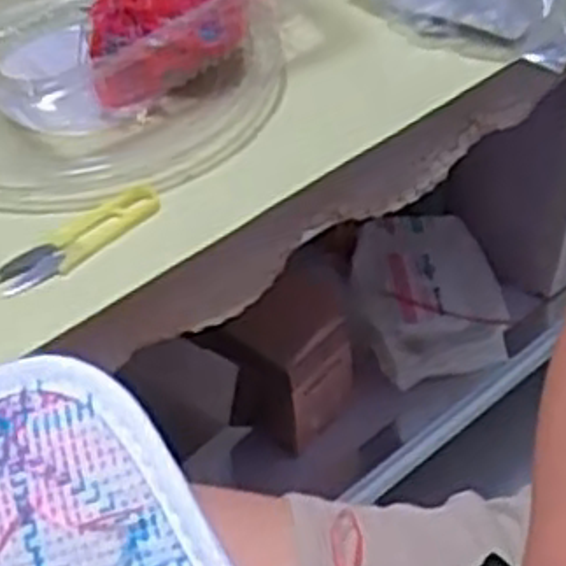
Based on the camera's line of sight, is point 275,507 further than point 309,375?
No

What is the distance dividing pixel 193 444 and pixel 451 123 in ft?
0.91

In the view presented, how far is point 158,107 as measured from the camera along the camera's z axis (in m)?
0.63

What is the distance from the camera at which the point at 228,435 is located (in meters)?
0.73

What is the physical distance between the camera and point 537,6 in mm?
651

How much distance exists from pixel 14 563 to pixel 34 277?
347mm

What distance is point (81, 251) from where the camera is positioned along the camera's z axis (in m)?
0.55

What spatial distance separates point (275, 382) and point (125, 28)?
314 millimetres

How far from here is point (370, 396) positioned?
90.8 centimetres

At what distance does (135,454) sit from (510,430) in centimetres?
92.6

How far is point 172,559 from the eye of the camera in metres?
0.20

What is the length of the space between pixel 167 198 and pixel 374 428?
384mm

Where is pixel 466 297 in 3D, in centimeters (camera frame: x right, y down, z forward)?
(16.3, 1.2, 95.5)

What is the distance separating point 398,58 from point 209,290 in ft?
0.67

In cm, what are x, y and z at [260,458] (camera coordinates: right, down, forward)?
(-1.8, 13.8, 87.0)

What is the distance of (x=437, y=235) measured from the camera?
3.241ft

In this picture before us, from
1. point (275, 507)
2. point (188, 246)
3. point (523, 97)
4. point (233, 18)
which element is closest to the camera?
point (275, 507)

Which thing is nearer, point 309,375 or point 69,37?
point 69,37

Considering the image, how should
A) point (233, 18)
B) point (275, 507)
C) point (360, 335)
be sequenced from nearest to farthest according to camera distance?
1. point (275, 507)
2. point (233, 18)
3. point (360, 335)

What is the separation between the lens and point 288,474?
880mm

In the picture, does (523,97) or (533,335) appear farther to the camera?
(533,335)

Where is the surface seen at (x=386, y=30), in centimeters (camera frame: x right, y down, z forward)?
(6.6, -16.2, 68.7)

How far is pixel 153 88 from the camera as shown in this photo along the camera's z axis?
2.074 feet
